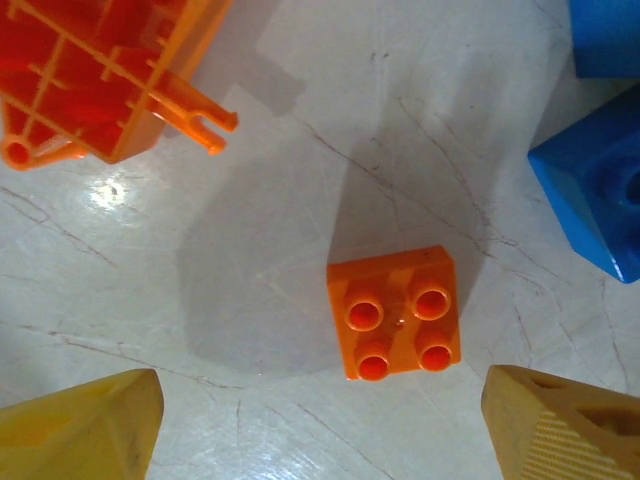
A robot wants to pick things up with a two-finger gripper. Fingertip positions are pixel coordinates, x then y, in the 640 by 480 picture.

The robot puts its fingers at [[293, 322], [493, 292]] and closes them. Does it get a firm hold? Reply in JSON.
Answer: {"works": true}

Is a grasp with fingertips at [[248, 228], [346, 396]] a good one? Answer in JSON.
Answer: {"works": false, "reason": "slips"}

